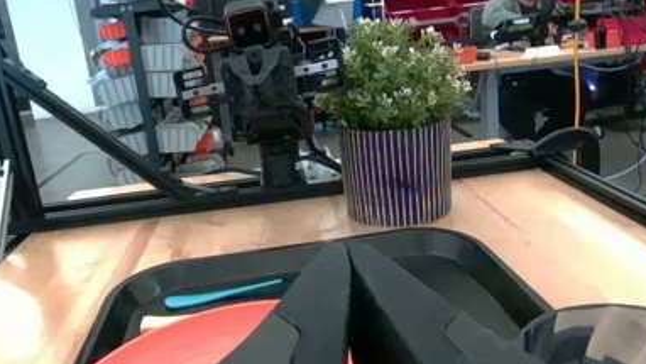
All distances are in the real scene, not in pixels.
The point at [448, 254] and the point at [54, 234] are 50.8 cm apart.
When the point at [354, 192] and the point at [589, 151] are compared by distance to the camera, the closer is the point at [354, 192].
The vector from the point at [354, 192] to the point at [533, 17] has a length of 237.5 cm.
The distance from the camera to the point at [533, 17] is 265.0 cm.
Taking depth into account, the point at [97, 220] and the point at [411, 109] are 45.0 cm apart.
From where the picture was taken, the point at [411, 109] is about 56.6 cm away.
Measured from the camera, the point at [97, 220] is 72.8 cm away.
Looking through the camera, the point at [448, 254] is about 53.2 cm away.
